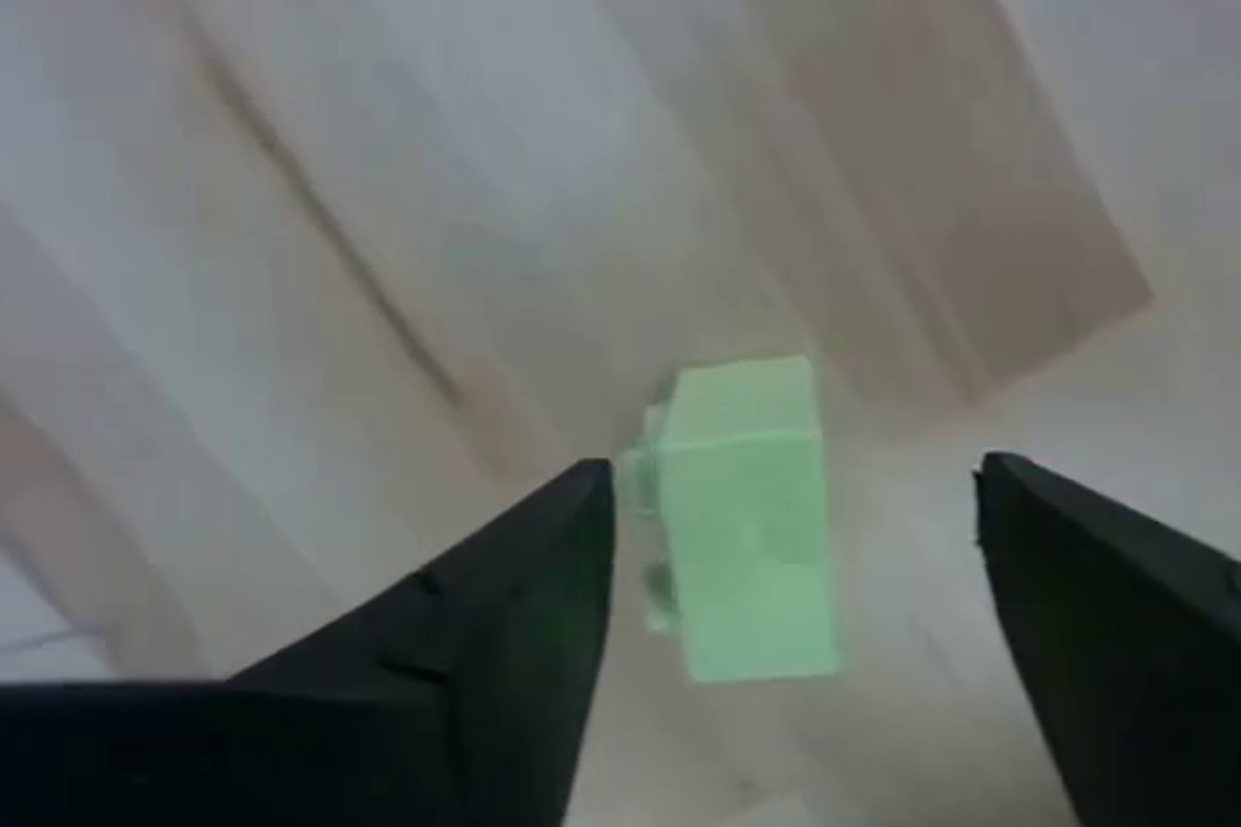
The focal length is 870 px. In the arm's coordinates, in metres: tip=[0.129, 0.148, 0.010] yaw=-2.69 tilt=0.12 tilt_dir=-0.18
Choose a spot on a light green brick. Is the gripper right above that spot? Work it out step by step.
Light green brick: at (749, 522)
Going straight down, the gripper lands at: (818, 505)
Offset right in the picture ≈ -0.008 m
Offset up in the picture ≈ -0.001 m
Picture right, in the arm's axes = (cos(yaw), sin(yaw)) = (cos(-2.69), sin(-2.69)) = (-0.900, -0.436)
Picture up, in the arm's axes = (-sin(yaw), cos(yaw)) = (0.436, -0.900)
Move = offset right * picture right + offset up * picture up = -0.008 * (-0.900, -0.436) + (-0.001) * (0.436, -0.900) = (0.007, 0.004) m
New position = tip + move = (0.129, 0.148) + (0.007, 0.004) = (0.136, 0.152) m
Length of the move = sqrt(0.007^2 + 0.004^2) = 0.008 m
Lined up (within 0.02 m)? 0.008 < 0.02, so yes
